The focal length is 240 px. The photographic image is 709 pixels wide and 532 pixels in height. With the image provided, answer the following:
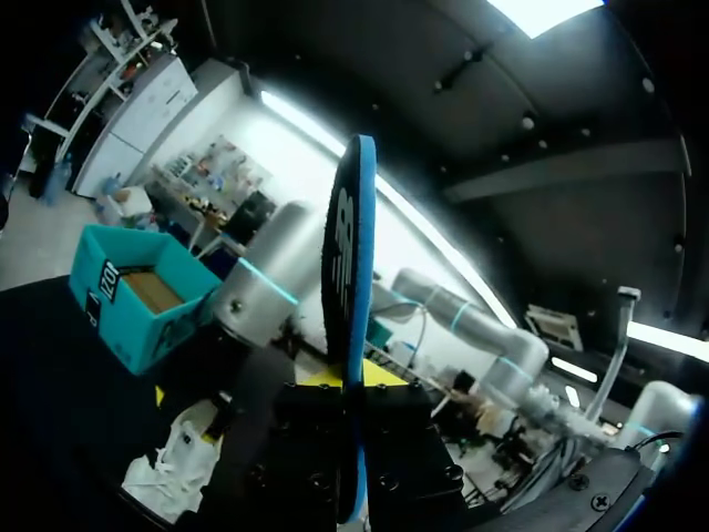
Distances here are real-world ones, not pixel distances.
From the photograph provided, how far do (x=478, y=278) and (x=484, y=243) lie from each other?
751mm

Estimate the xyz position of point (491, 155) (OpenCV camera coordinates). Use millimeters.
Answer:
(1560, -1339, 2123)

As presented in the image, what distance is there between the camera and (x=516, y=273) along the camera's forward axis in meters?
3.63

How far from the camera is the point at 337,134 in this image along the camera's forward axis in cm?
267.5

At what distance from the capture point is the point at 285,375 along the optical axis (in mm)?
759

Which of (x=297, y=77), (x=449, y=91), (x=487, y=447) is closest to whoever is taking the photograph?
(x=449, y=91)

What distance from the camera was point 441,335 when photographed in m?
3.64

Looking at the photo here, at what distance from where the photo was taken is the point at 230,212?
2.82m

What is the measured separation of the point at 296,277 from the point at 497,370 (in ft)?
1.57

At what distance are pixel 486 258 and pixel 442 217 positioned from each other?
114.0 cm

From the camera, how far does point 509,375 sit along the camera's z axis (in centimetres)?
40.4

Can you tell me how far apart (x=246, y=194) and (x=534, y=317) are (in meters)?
4.69

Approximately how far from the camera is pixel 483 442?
357.6 cm

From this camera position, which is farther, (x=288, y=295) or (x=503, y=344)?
(x=503, y=344)

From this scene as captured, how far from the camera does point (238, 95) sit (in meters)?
2.67

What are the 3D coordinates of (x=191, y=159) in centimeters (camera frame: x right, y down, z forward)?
(-246.6, -169.4, 256.2)

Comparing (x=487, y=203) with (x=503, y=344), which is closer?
(x=503, y=344)

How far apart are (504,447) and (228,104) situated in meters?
8.45

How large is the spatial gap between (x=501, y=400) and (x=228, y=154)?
12.477 ft

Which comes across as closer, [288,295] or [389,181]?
[288,295]

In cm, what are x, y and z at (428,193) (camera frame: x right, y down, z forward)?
(109.2, -118.6, 327.5)

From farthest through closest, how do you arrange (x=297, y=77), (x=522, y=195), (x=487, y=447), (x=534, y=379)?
1. (x=487, y=447)
2. (x=297, y=77)
3. (x=522, y=195)
4. (x=534, y=379)

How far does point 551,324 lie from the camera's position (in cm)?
275.0
